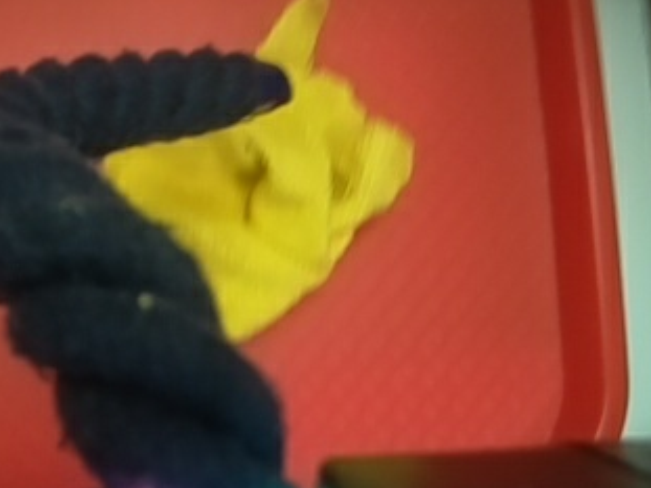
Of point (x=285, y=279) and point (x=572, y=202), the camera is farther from point (x=572, y=202).
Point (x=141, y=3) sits 23 cm from the camera.
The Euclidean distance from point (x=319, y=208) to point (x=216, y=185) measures 3 cm.
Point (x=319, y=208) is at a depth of 21 cm.
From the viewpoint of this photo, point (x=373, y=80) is 25 cm away.
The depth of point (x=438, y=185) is 25 cm.
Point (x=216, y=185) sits 20 cm from the camera.
